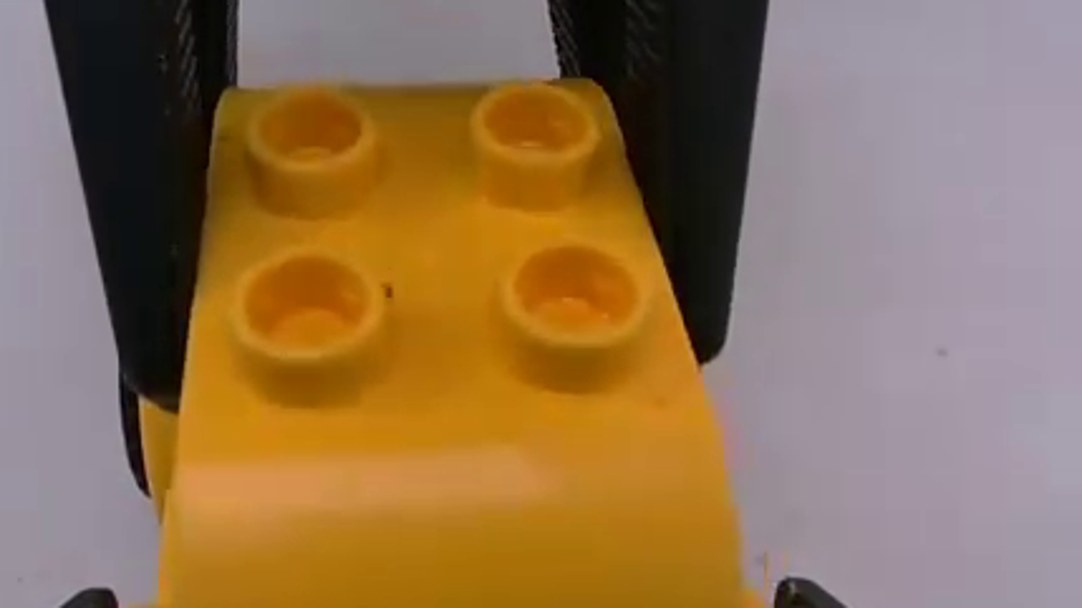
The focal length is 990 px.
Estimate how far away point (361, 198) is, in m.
0.073
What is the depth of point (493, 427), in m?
0.060
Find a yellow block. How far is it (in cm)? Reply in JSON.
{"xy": [450, 556], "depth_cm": 5.7}
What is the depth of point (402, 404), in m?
0.061
